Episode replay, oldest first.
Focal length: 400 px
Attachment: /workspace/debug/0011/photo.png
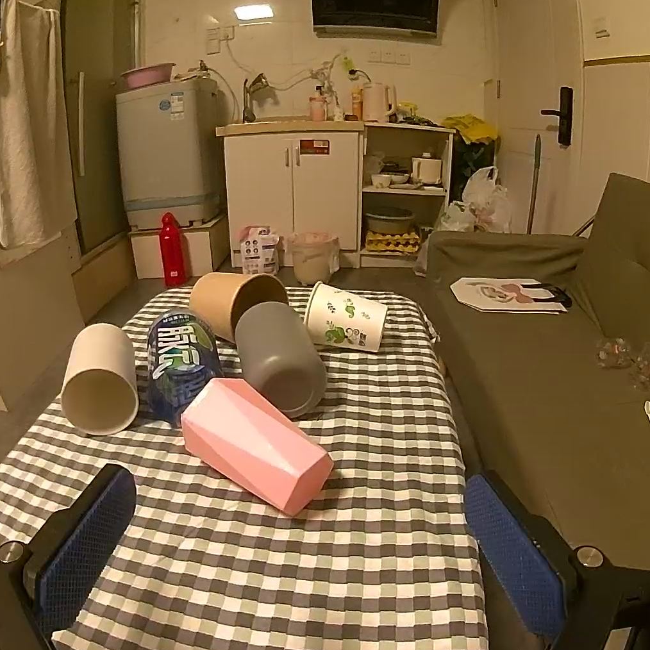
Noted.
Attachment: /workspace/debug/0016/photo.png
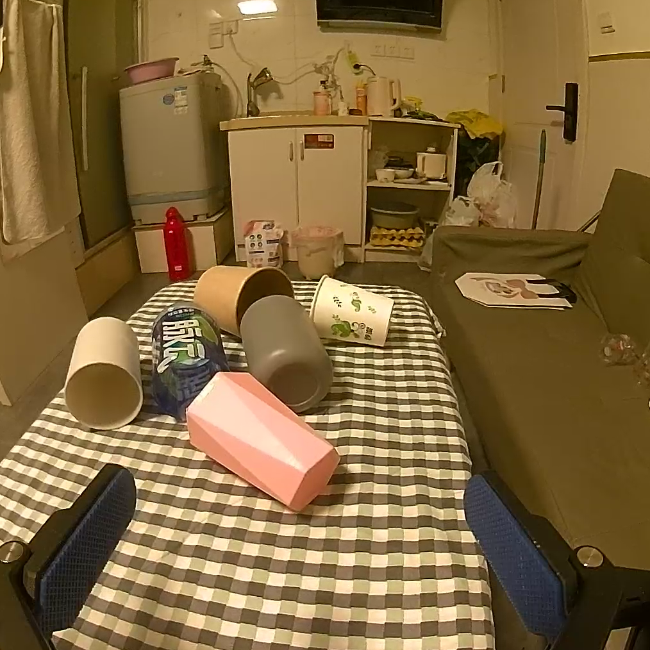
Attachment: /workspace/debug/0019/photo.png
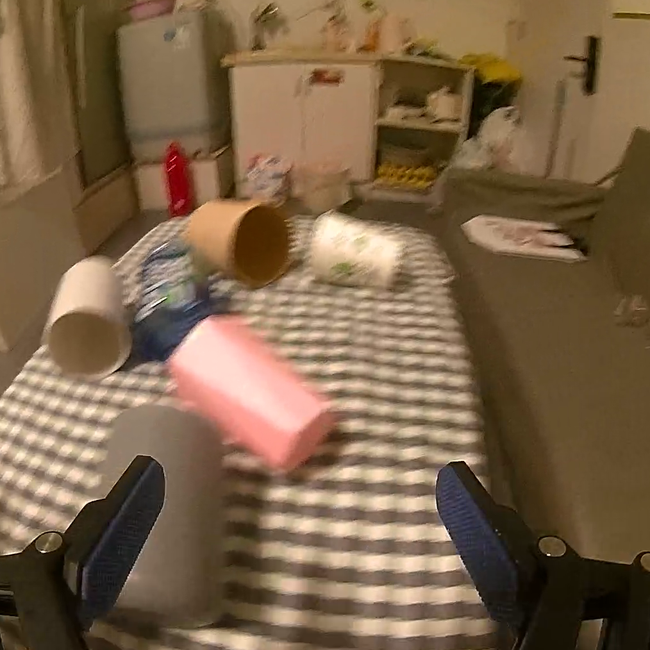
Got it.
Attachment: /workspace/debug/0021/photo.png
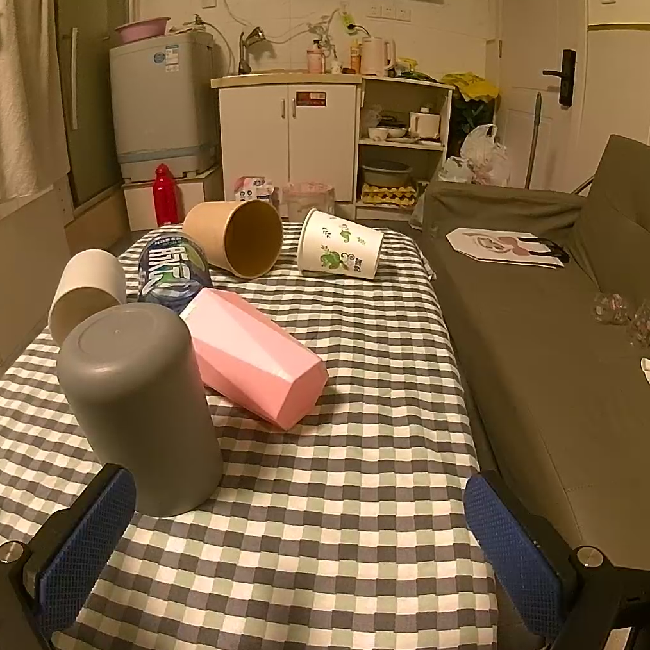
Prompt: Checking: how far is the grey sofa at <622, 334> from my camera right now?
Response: Around 0.688 m.

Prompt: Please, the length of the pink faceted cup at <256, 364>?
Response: Around 0.107 m.

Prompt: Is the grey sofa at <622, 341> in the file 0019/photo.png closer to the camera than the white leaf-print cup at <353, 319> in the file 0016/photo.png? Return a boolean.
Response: False

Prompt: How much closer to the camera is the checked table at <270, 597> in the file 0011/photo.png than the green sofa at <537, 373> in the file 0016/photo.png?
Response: 0.507 m.

